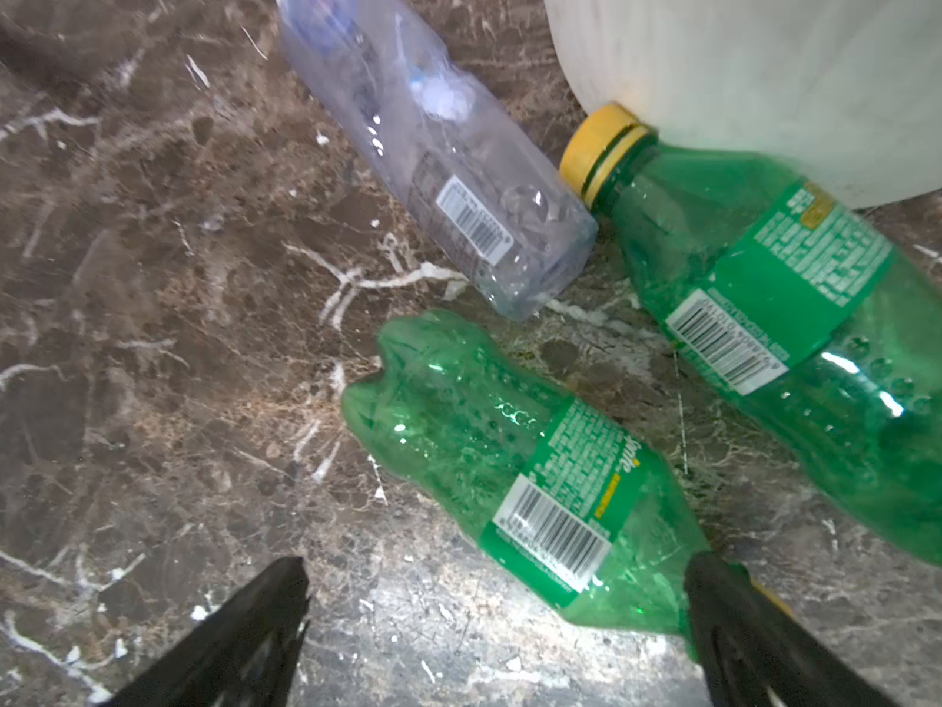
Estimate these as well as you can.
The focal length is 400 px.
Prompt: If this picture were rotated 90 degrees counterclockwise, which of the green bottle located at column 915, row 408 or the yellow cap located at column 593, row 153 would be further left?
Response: The yellow cap.

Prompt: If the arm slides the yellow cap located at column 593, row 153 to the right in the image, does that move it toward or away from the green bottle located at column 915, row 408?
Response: Toward.

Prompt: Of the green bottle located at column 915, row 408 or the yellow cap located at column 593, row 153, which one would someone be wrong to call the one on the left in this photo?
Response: The green bottle.

